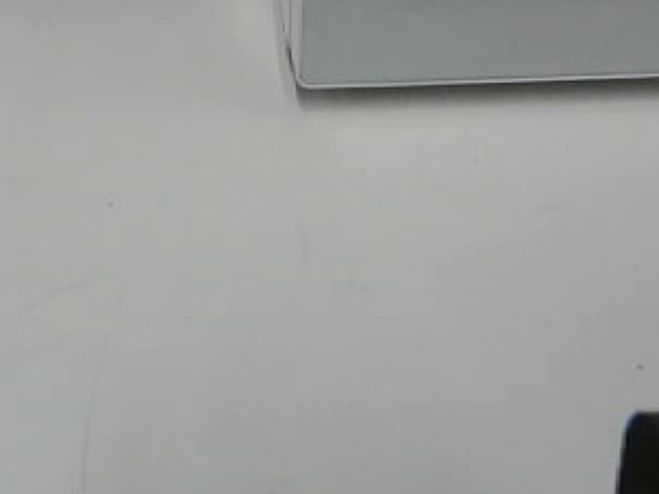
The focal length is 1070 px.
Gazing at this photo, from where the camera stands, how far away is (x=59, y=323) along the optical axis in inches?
17.52

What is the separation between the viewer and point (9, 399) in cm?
41.8

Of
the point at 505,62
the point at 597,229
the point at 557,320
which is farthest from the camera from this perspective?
the point at 505,62

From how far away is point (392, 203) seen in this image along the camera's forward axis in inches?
19.78

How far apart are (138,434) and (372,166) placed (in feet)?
0.595

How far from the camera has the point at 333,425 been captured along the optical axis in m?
0.420

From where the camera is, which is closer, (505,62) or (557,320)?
(557,320)

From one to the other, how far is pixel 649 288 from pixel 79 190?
0.846ft

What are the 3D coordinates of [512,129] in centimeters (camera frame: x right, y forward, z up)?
(8.8, 53.9, 5.7)

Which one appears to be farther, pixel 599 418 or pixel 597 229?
pixel 597 229

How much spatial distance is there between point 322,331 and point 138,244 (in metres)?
0.095

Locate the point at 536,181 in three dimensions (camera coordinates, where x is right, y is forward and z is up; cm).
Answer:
(9.6, 51.5, 3.0)

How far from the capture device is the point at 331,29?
509mm

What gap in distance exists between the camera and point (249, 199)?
500 mm

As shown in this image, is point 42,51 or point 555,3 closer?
point 555,3

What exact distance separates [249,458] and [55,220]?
15.4 cm

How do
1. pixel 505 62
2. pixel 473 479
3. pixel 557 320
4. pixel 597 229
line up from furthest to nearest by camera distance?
1. pixel 505 62
2. pixel 597 229
3. pixel 557 320
4. pixel 473 479

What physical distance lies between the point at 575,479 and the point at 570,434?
0.066ft

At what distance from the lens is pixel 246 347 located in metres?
0.442

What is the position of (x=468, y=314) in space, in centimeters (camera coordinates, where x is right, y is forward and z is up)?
(5.8, 46.0, -2.9)

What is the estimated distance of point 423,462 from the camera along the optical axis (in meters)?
0.411

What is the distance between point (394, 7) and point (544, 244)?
0.422 ft

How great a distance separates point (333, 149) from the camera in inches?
20.69
